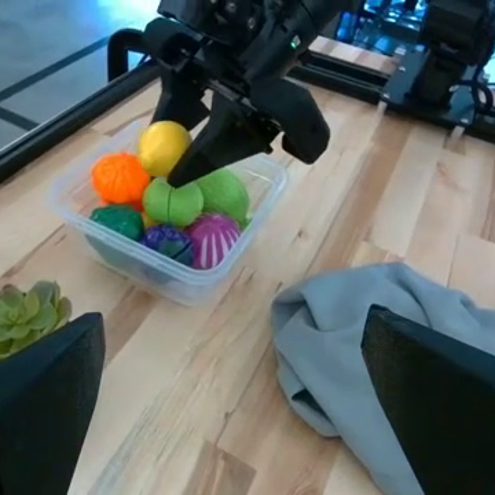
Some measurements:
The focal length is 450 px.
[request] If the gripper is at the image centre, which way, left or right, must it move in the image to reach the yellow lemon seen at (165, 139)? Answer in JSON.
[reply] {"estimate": "left"}
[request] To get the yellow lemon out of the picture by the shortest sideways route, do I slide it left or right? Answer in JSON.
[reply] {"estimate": "left"}
